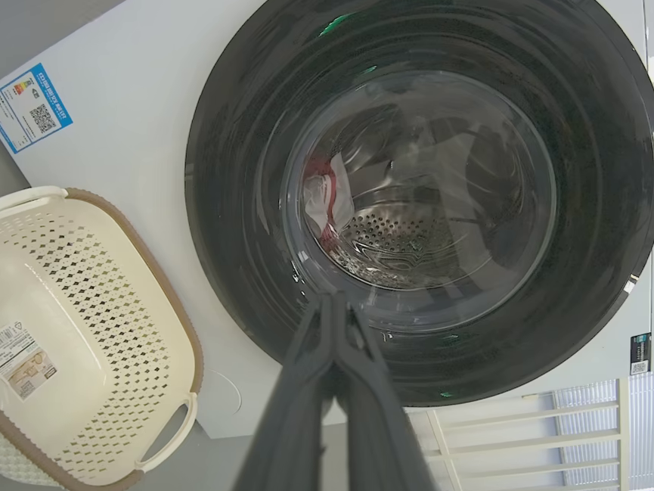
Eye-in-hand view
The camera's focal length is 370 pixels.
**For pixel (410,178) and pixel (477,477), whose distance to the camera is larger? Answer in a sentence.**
In terms of distance to the camera, between pixel (410,178) and pixel (477,477) the larger belongs to pixel (477,477).

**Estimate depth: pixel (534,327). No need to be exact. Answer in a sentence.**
The distance from the camera to pixel (534,327) is 38 centimetres.

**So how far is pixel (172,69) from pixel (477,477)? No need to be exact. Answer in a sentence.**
Pixel (172,69) and pixel (477,477) are 154 centimetres apart.

